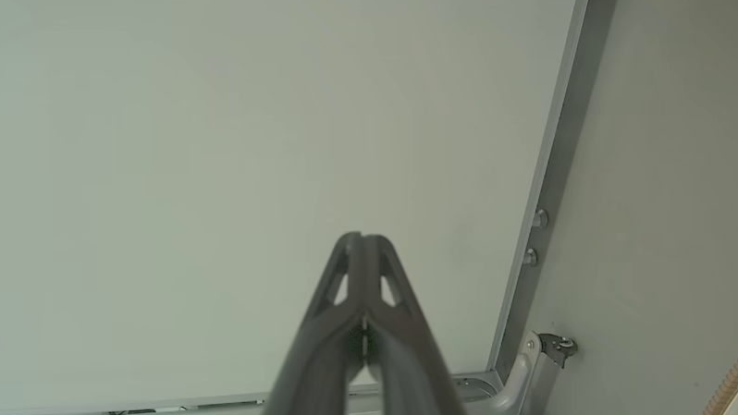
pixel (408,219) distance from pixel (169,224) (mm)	432
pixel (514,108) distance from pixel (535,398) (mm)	676
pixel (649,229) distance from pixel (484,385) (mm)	597
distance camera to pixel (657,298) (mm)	685
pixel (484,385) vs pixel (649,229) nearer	pixel (649,229)
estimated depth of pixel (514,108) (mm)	798
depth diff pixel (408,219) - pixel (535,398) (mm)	-169
